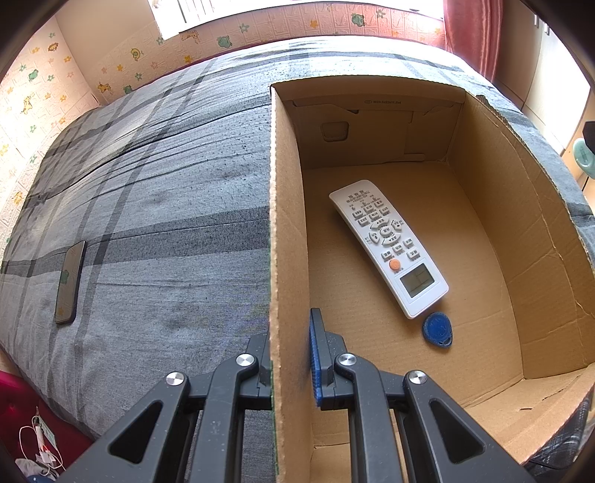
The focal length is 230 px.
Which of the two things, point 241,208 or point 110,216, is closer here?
point 241,208

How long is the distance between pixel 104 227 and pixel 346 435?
1.412ft

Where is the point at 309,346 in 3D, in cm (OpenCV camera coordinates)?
(0.7, 4.2, 10.0)

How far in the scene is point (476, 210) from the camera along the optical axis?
0.197 metres

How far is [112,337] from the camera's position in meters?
0.193

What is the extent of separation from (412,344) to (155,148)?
516 millimetres

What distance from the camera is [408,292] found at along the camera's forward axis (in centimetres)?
16.2

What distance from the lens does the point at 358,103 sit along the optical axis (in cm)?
18.4

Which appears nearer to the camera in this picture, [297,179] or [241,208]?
[297,179]

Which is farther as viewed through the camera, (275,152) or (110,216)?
(110,216)

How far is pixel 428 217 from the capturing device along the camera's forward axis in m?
0.205

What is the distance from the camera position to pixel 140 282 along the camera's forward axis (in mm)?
223

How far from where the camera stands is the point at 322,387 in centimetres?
7.0

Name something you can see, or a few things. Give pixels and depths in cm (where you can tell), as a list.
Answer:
- blue key fob (438, 329): 15.3 cm
- open cardboard box (286, 223): 10.4 cm
- white remote (389, 247): 17.8 cm
- dark phone (70, 282)

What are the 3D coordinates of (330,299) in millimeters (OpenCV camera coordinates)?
(30, 35, 184)

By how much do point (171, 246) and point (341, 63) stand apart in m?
0.588

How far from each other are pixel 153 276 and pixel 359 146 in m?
0.275

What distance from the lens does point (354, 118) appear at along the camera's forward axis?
0.656 feet
